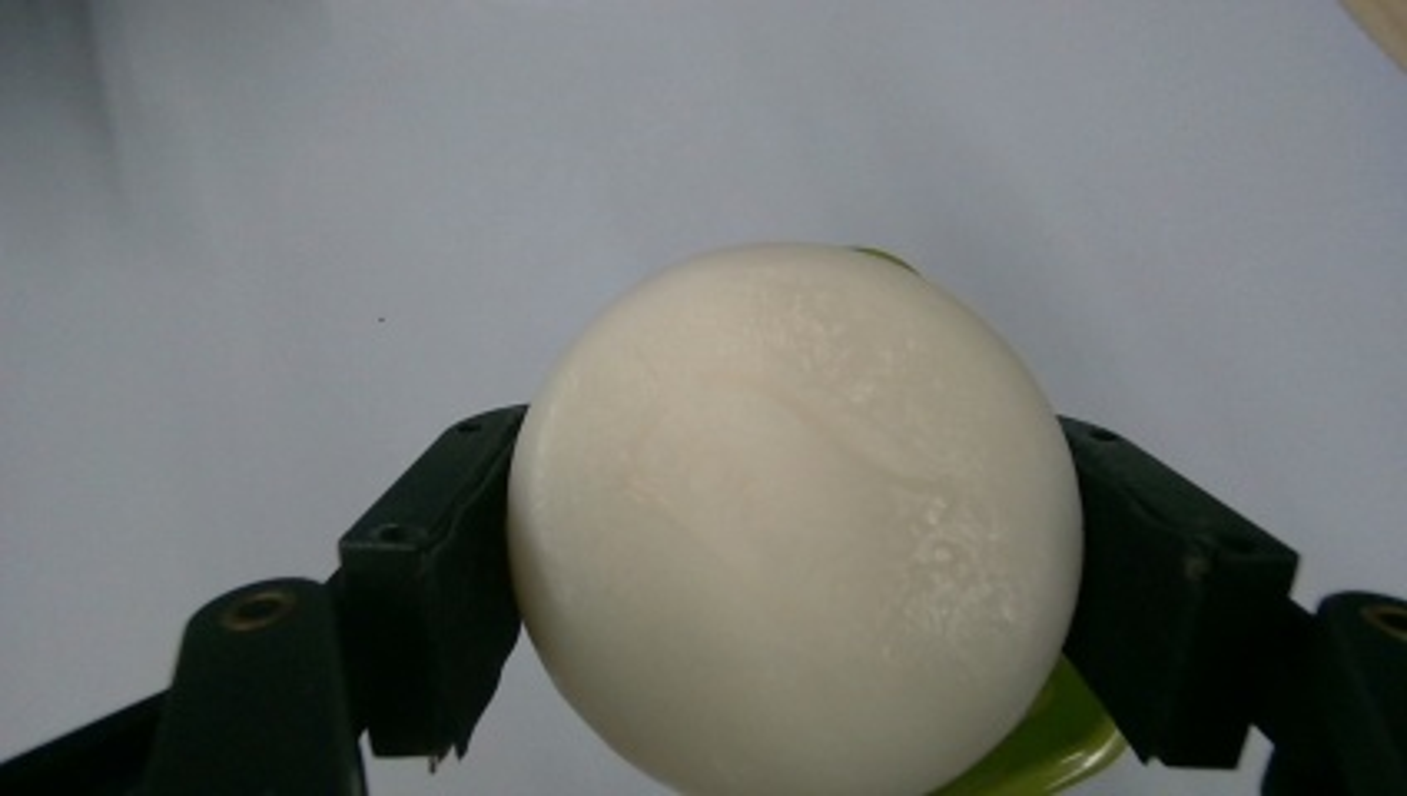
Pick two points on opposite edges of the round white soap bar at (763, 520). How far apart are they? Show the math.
Actual size: about 5.9 cm
Endpoints: (512, 520), (1080, 520)
Size in the image = 1080 - 512 = 568 px
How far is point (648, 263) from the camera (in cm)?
22.1
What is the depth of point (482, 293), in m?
0.221
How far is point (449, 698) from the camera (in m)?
0.068
